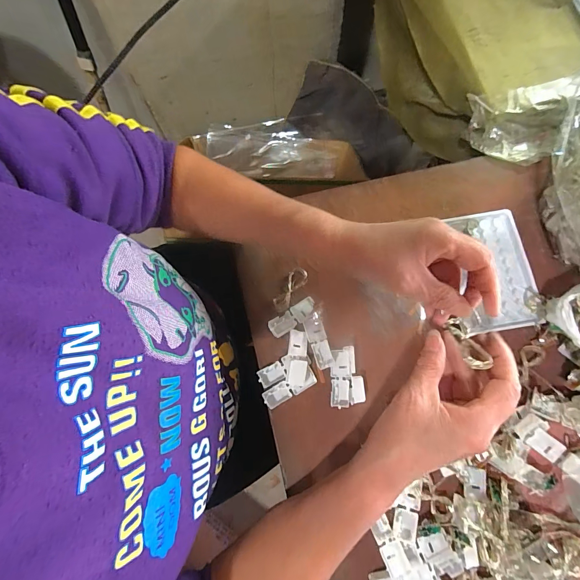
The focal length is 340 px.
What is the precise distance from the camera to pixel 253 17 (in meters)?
0.676

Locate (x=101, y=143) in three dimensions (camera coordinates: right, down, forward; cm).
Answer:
(-14.0, -10.9, 25.1)

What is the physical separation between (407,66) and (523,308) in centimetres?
41.0

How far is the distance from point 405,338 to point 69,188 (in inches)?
12.52

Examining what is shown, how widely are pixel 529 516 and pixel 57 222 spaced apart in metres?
0.439

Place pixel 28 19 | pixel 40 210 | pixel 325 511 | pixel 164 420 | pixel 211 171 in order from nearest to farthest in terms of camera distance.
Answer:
pixel 40 210 < pixel 164 420 < pixel 325 511 < pixel 211 171 < pixel 28 19

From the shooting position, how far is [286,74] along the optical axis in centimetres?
81.9

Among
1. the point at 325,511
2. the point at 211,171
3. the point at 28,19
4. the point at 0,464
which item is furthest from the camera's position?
the point at 28,19

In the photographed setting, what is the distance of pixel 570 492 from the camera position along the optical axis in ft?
0.965

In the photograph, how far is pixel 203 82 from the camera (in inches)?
30.77

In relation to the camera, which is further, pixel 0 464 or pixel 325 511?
pixel 325 511

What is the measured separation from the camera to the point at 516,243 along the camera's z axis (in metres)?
0.383

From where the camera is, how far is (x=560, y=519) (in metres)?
0.294

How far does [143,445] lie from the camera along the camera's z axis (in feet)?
0.737

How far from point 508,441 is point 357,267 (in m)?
0.223

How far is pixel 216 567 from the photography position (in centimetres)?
30.5

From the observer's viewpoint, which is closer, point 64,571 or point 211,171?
point 64,571

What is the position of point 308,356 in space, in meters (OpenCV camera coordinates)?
(0.019, 0.069, 0.350)

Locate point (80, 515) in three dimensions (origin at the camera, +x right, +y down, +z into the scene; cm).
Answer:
(-10.8, 11.6, 17.4)

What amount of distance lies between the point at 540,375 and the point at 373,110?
0.714 m

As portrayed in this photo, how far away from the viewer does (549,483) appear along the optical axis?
29.9cm

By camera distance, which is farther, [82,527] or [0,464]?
[82,527]

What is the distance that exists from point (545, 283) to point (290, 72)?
73.5 cm
